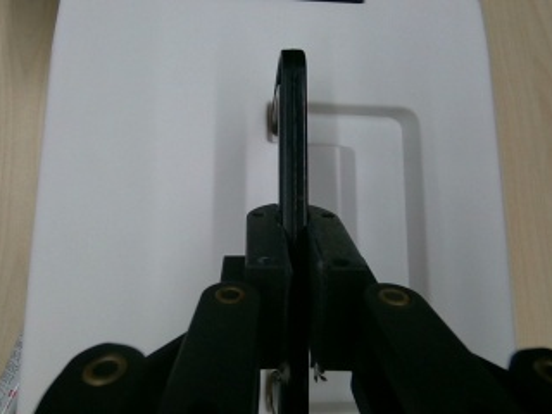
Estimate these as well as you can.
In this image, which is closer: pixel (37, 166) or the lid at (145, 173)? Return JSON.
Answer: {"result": "lid at (145, 173)"}
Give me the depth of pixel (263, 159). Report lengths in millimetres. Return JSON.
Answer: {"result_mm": 123}
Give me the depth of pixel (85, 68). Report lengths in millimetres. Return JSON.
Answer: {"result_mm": 134}
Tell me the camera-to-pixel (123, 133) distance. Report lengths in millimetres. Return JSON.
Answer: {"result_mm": 117}
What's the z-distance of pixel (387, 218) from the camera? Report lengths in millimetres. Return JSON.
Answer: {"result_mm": 149}
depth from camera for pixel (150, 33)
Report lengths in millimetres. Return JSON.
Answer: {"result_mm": 136}
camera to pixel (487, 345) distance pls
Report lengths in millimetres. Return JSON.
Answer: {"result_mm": 126}
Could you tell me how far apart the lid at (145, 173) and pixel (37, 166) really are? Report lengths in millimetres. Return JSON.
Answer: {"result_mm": 207}
